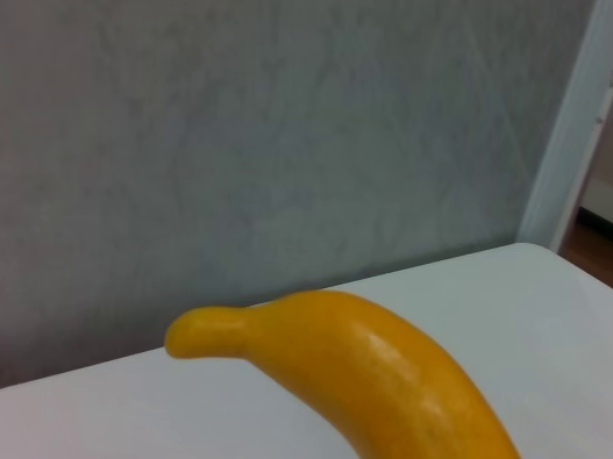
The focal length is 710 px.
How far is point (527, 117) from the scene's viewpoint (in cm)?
74.1

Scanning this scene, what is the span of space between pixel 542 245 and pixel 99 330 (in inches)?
21.30

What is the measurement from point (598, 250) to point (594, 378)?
200.7 centimetres

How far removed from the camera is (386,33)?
593 mm

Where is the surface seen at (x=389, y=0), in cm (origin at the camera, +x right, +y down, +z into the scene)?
(6.7, -18.6, 57.8)

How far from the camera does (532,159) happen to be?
0.783 meters

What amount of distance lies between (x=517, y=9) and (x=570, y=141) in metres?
0.190

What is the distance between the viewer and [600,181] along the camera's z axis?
247.3cm

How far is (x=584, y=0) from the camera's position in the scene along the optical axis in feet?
2.293

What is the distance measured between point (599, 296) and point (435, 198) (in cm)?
19.7

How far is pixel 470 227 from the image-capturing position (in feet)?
2.575

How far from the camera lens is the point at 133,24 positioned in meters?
0.477

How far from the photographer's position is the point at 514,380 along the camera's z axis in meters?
0.593

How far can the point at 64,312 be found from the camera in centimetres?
55.3

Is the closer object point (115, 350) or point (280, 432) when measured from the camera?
point (280, 432)

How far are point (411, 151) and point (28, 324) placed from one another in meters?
0.369

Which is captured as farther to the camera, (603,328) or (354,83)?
(603,328)

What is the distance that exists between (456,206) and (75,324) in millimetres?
404

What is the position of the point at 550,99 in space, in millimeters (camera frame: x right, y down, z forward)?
(255, -136, 745)

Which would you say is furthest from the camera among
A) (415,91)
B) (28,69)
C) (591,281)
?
(591,281)

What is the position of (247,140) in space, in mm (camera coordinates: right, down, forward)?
(-48, -72, 569)

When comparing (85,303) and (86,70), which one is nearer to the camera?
(86,70)

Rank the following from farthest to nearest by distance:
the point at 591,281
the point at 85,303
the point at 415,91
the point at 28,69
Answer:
1. the point at 591,281
2. the point at 415,91
3. the point at 85,303
4. the point at 28,69
